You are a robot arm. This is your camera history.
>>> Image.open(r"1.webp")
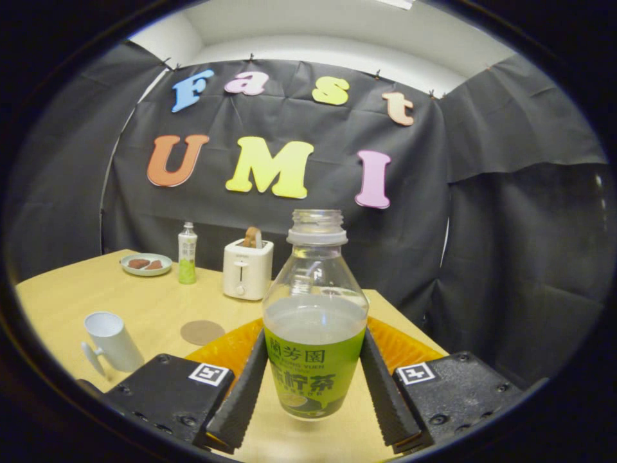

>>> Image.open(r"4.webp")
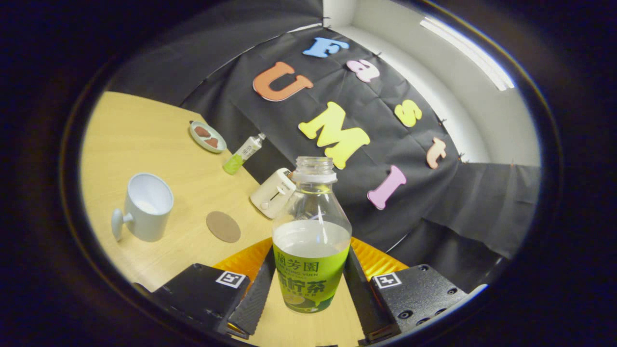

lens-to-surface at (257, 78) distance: 64.5 centimeters
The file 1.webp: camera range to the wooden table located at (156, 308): 34.6 centimeters
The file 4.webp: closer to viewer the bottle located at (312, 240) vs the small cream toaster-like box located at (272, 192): the bottle
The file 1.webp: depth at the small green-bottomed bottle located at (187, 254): 54.0 centimeters
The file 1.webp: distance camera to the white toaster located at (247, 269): 52.5 centimeters
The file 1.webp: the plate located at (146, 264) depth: 54.2 centimeters
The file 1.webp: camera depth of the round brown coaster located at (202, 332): 32.4 centimeters
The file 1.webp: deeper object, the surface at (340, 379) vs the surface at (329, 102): the surface at (329, 102)
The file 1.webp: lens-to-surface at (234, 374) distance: 6.6 centimeters
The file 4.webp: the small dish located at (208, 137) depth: 51.6 centimeters
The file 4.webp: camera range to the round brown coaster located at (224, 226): 31.8 centimeters
